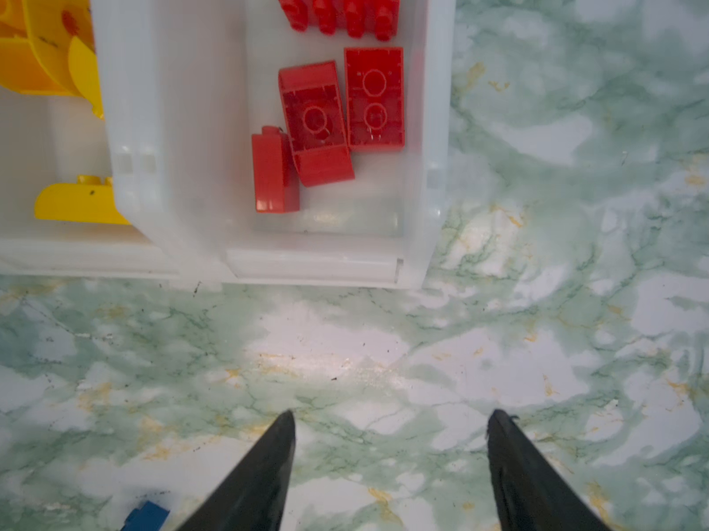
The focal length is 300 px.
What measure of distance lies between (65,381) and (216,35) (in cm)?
24.6

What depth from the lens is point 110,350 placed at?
23.4cm

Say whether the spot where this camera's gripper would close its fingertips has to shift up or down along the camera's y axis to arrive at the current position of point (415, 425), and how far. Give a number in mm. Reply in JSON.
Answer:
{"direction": "down", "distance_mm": 64}

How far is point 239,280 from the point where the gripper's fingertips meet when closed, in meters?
0.12

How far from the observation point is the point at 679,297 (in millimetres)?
184

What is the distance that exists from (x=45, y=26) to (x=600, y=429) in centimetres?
40.1

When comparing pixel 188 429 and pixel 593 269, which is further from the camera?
pixel 188 429

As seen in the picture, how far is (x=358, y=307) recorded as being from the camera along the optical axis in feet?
0.69

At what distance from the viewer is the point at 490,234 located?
0.625ft

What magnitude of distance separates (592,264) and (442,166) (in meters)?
0.15

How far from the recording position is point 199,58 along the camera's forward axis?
0.14m

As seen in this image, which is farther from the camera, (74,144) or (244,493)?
(74,144)

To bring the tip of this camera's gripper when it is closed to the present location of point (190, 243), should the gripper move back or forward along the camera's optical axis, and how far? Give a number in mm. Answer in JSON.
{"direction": "forward", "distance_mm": 48}

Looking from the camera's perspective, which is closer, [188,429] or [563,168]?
[563,168]

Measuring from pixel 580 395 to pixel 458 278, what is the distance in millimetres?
126

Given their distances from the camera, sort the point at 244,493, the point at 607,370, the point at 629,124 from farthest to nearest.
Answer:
the point at 607,370 → the point at 629,124 → the point at 244,493

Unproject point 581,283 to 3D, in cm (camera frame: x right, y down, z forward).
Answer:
(15.8, 1.2, 19.0)

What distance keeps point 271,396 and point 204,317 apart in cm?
7.2

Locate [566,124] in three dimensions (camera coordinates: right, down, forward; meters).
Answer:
(0.136, -0.085, 0.173)

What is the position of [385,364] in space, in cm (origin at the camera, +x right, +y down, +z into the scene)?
(2.4, 6.7, 21.5)

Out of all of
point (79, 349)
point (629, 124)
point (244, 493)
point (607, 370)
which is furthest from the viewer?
point (79, 349)

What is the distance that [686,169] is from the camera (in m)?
0.17

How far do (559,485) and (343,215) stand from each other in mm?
163

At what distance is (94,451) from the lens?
0.822 feet

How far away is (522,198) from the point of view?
184mm

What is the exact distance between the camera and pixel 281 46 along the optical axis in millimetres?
180

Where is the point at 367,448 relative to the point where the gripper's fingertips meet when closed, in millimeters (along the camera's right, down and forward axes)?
(0, 82, 134)
